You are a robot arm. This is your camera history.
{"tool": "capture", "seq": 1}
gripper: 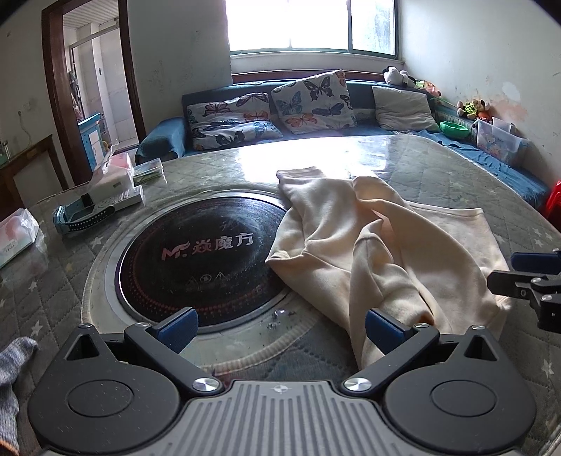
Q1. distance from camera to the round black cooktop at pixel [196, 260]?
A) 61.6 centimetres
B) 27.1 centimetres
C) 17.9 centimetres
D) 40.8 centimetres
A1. B) 27.1 centimetres

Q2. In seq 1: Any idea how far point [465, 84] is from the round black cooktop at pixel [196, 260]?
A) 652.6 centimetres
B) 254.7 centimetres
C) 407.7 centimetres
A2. B) 254.7 centimetres

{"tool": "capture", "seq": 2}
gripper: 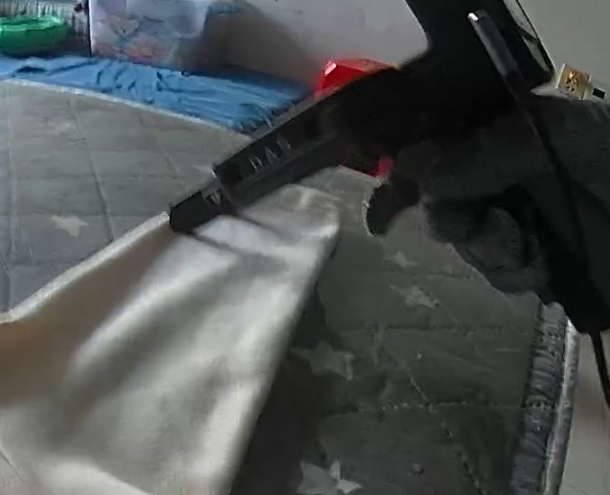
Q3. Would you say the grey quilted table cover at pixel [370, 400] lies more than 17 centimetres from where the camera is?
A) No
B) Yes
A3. B) Yes

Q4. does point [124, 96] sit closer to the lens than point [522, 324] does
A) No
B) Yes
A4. A) No

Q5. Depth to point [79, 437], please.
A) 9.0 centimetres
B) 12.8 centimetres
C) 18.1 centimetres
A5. C) 18.1 centimetres

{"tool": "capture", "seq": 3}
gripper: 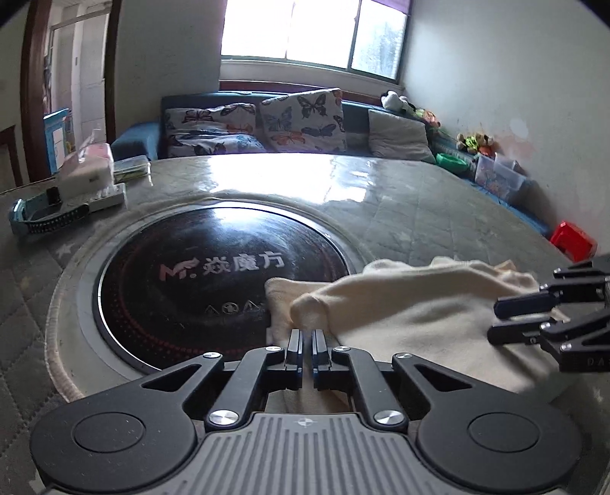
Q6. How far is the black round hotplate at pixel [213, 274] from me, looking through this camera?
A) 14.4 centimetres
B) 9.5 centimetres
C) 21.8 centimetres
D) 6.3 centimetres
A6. C) 21.8 centimetres

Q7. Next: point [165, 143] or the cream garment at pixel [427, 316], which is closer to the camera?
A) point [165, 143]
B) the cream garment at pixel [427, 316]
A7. B) the cream garment at pixel [427, 316]

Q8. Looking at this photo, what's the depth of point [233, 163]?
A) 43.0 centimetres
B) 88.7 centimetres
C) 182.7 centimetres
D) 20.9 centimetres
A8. A) 43.0 centimetres

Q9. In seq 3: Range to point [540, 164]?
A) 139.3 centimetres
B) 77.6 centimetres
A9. A) 139.3 centimetres

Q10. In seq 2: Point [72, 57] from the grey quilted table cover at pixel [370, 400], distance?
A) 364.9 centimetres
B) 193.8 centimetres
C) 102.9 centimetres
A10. B) 193.8 centimetres

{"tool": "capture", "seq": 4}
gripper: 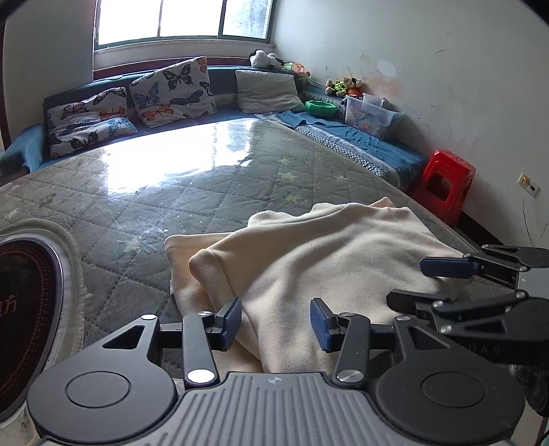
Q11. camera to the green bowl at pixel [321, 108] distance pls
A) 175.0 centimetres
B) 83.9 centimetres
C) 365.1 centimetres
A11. A) 175.0 centimetres

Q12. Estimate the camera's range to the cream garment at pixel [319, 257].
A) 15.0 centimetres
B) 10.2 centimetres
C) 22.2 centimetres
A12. C) 22.2 centimetres

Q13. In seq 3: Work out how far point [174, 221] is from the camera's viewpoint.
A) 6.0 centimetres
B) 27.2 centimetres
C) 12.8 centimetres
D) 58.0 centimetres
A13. B) 27.2 centimetres

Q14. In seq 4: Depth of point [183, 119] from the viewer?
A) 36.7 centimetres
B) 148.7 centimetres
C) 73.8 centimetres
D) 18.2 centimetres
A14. B) 148.7 centimetres

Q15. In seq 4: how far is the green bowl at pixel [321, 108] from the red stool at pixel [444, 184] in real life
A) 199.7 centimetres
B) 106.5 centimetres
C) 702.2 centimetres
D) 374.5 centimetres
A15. B) 106.5 centimetres

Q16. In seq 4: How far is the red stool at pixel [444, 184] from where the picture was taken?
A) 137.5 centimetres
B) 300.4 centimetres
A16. A) 137.5 centimetres

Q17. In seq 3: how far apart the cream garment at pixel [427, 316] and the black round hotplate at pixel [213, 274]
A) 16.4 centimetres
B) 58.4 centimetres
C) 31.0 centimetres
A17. A) 16.4 centimetres

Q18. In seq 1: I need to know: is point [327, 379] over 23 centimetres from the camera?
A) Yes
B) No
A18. B) No

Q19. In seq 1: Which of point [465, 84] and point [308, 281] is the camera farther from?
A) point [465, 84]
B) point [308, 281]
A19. A) point [465, 84]

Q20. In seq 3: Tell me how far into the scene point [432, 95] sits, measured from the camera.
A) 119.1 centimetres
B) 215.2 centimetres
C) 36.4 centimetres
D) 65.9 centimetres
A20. B) 215.2 centimetres

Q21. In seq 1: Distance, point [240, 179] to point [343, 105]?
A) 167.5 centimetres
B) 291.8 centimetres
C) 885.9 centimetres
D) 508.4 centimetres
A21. A) 167.5 centimetres

